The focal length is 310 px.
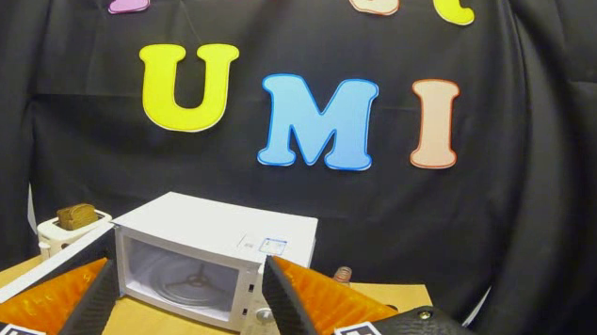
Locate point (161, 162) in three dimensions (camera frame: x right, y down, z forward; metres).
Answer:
(-0.463, -0.015, 0.958)

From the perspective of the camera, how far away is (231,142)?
0.96 metres

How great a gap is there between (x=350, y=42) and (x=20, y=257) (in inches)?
63.82

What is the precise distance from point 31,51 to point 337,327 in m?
1.37

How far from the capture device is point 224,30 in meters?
0.88

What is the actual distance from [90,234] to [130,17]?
88.8 centimetres

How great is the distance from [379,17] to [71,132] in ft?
3.97

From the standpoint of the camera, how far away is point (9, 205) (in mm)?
801

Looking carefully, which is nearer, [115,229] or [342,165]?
[115,229]

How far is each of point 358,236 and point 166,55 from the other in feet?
3.08

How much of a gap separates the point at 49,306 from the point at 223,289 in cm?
57.9

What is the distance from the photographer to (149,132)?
93.1 centimetres

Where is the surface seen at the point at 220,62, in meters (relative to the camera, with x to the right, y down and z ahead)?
(-0.235, -0.383, 0.900)

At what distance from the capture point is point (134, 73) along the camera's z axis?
0.89m

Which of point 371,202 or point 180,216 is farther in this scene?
point 371,202

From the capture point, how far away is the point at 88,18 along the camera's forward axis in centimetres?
82.0

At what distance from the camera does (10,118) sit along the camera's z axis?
29.67 inches

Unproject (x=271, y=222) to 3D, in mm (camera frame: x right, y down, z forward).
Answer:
(-58, 147, 710)

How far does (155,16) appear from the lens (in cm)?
85.3

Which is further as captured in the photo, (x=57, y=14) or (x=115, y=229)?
(x=57, y=14)

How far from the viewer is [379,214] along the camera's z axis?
3.203 feet
